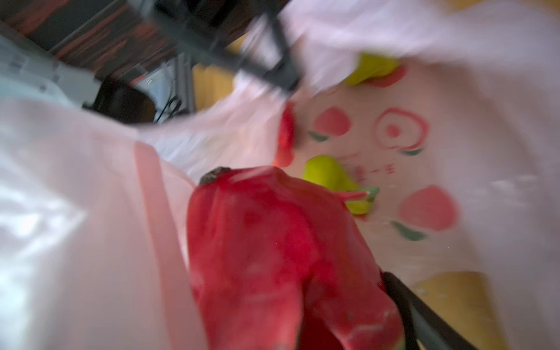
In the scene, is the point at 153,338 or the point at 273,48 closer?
the point at 153,338

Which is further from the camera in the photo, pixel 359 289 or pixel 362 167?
pixel 362 167

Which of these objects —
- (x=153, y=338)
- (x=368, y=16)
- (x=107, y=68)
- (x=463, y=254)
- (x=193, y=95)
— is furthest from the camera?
(x=107, y=68)

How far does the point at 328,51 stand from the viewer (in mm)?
106

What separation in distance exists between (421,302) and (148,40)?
2.274 ft

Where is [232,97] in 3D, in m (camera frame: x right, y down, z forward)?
(-0.034, -0.045, 0.126)

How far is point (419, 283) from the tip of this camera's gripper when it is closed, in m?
0.191

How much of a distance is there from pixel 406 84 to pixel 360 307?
318 millimetres

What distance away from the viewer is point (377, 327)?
6.1 cm

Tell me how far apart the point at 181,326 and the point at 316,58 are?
0.128 metres

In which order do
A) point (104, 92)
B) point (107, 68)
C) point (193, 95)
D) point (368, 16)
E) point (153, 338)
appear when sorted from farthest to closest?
1. point (107, 68)
2. point (193, 95)
3. point (104, 92)
4. point (368, 16)
5. point (153, 338)

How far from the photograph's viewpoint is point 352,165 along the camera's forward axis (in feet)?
0.901

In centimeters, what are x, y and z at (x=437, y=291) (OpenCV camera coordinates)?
(15.5, 11.4, 20.0)

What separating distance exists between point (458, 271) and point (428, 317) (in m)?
0.191

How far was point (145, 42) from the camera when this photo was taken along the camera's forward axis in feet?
1.656

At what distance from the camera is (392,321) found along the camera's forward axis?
64 millimetres

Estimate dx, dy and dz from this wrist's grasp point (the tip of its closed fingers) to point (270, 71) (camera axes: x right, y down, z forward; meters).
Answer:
(-0.007, -0.103, 0.014)

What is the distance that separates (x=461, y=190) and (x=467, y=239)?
0.166 ft

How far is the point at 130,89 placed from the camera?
11.26 inches

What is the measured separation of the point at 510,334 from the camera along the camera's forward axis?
17.4 cm

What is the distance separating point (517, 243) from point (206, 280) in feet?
0.939

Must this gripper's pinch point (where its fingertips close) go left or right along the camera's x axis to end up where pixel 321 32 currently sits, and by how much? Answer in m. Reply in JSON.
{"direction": "right", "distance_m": 0.019}

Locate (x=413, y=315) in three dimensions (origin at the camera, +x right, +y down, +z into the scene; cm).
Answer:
(4.5, 4.7, 6.9)

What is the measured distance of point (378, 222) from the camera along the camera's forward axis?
0.240m

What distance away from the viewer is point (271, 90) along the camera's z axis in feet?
0.376

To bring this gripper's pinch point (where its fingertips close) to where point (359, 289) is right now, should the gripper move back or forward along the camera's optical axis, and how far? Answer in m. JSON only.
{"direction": "back", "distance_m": 0.028}

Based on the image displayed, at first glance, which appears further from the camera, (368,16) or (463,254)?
(463,254)
